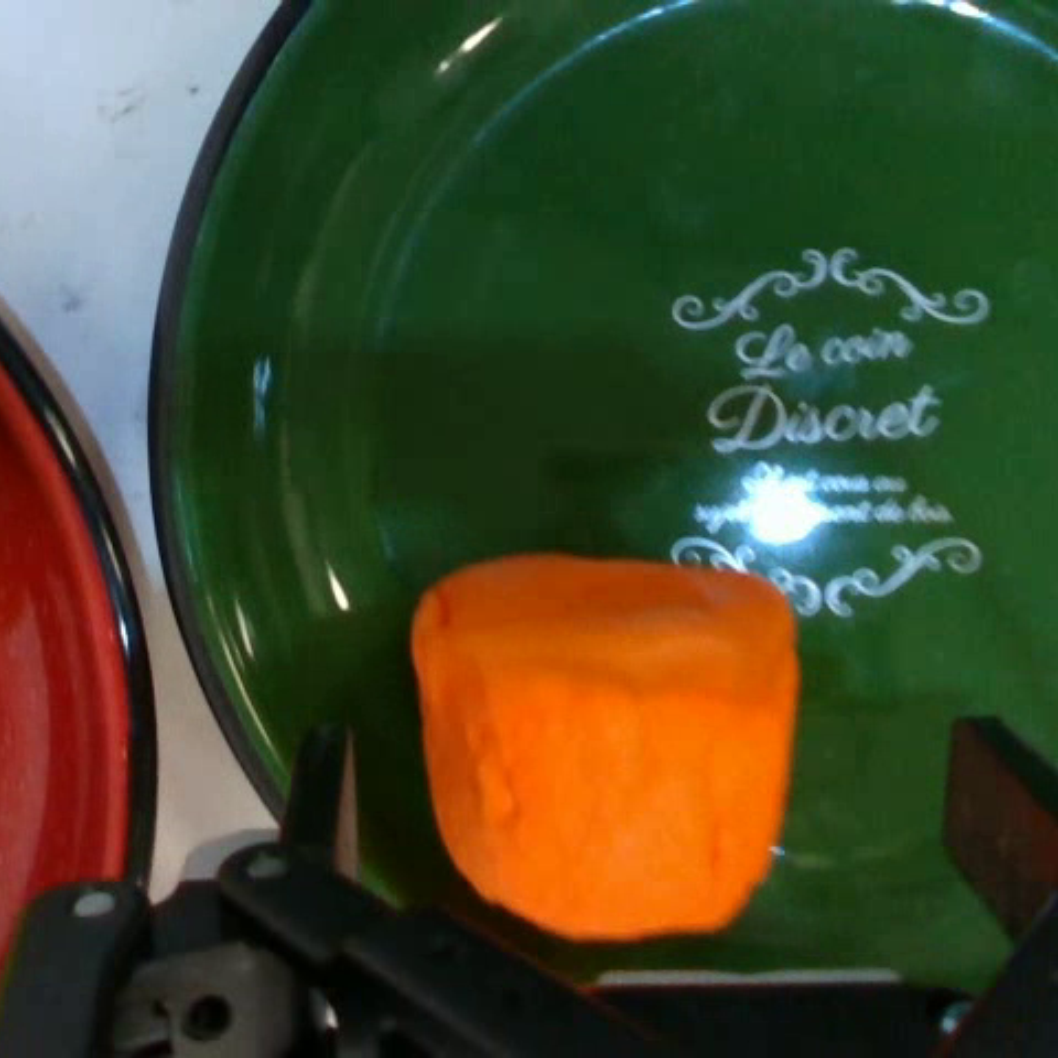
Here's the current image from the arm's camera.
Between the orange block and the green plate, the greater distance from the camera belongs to the green plate.
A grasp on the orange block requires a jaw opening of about 2.2 inches.
